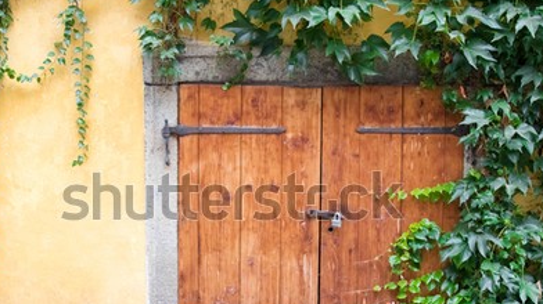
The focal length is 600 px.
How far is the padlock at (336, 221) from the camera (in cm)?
348.2
